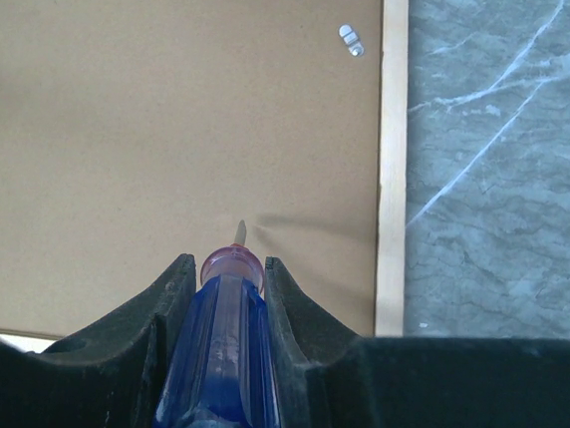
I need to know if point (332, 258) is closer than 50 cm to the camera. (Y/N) Y
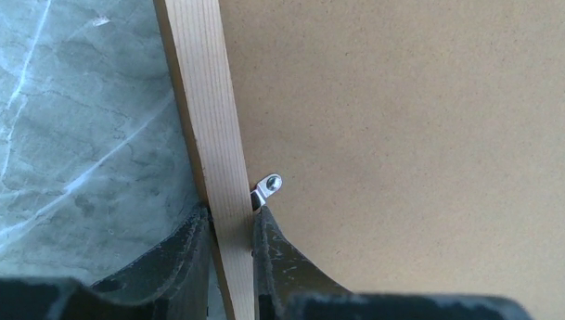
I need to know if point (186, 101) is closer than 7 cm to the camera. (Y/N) N
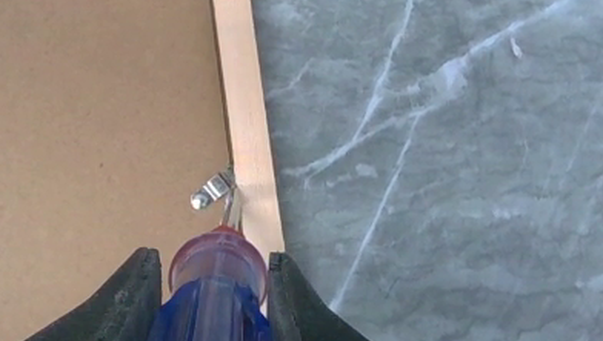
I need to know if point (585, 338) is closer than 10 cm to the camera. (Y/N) N
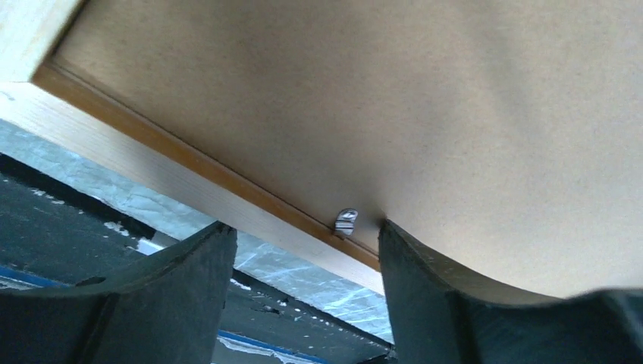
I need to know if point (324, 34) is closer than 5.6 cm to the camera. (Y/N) N
